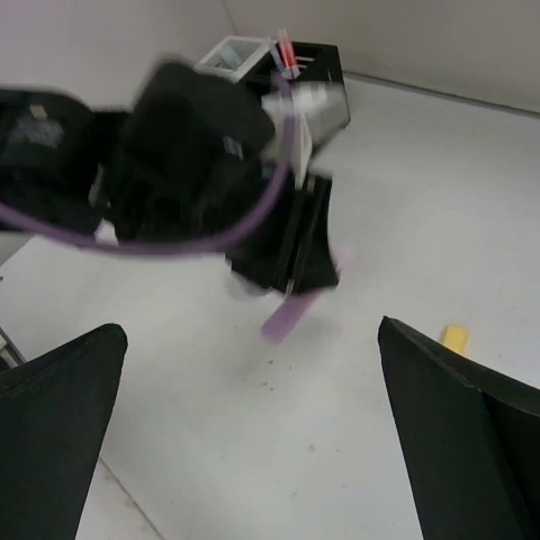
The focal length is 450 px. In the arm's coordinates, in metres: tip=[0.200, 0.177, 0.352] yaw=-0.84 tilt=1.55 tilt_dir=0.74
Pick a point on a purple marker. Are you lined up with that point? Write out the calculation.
Purple marker: pixel (293, 309)
Where the gripper would land, going straight down: (367, 515)
Offset right in the image ~ -0.037 m
Offset up in the image ~ 0.163 m
Image right, in the arm's axes = (cos(yaw), sin(yaw)) = (cos(-0.84), sin(-0.84)) = (0.667, -0.745)
Image up, in the arm's axes = (-sin(yaw), cos(yaw)) = (0.745, 0.667)
Move = offset right * image right + offset up * image up = -0.037 * (0.667, -0.745) + 0.163 * (0.745, 0.667) = (0.097, 0.136) m
New position = tip + move = (0.200, 0.177) + (0.097, 0.136) = (0.297, 0.313) m
Length of the move = sqrt(0.097**2 + 0.136**2) = 0.167 m
Lined up (within 0.02 m)? 0.167 >= 0.02, so no
